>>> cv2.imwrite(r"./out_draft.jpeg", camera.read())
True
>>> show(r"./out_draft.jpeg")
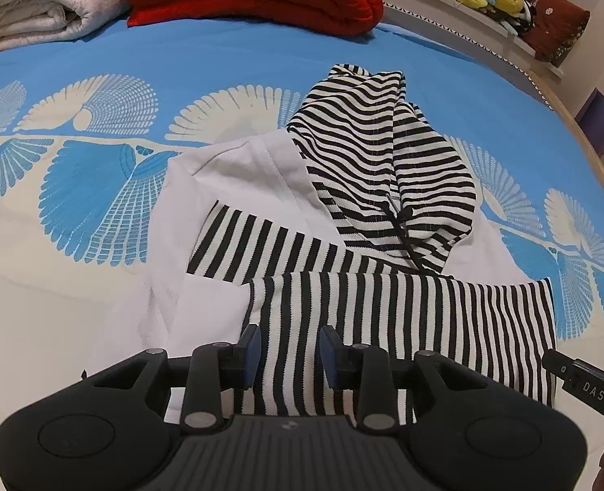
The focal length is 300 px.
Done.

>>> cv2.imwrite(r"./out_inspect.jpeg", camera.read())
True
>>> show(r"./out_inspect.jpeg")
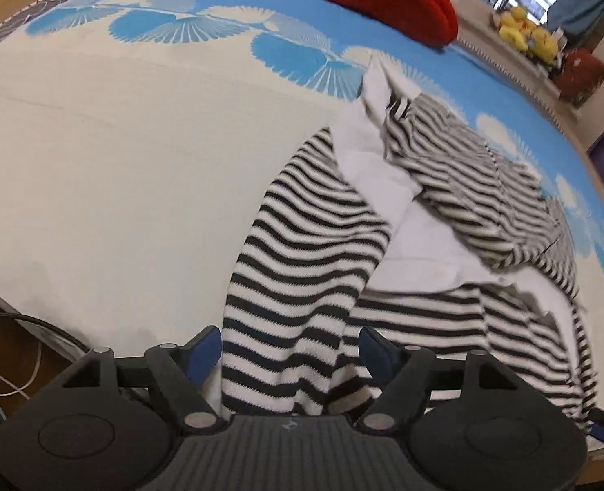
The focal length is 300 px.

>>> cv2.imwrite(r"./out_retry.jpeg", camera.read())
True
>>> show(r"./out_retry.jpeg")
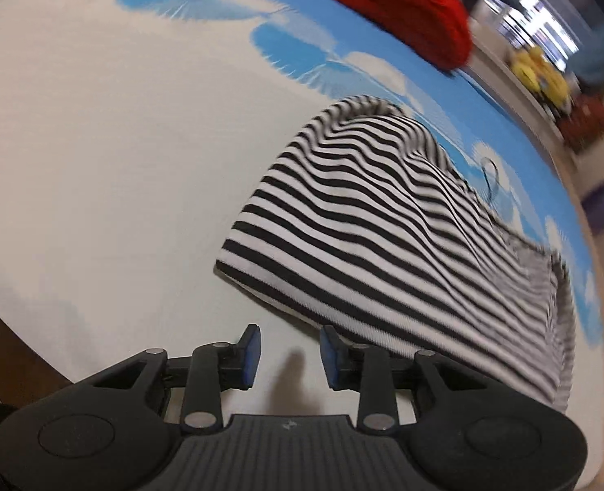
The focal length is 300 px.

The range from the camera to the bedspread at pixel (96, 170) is 17 centimeters.
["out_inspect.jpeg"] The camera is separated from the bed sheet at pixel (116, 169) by 21 centimeters.
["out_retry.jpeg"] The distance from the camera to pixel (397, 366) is 9 centimeters.
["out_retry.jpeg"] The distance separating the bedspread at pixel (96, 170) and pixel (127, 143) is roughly 3 centimeters.
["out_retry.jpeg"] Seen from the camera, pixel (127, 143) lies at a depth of 19 centimeters.
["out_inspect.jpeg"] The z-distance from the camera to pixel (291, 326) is 17 centimeters.
